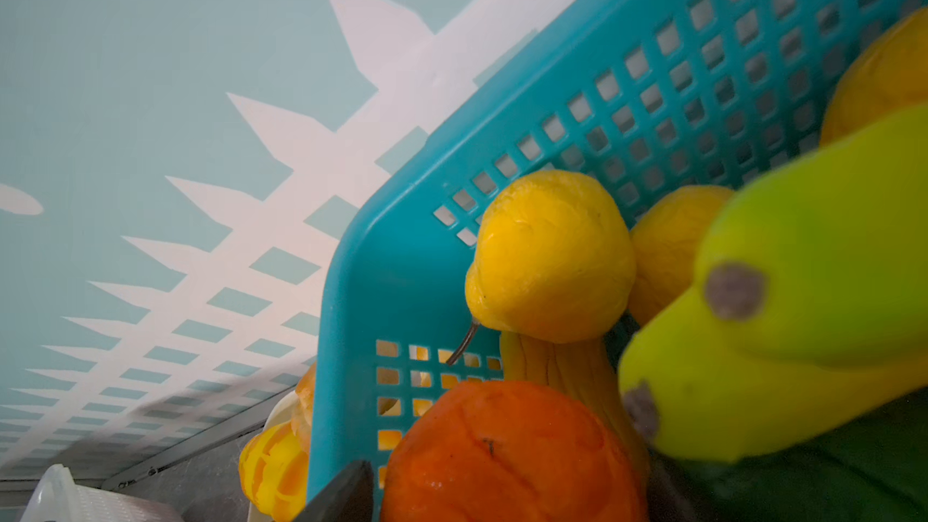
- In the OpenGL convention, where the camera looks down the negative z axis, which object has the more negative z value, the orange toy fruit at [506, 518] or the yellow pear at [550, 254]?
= the yellow pear
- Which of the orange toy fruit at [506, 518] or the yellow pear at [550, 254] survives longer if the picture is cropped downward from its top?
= the orange toy fruit
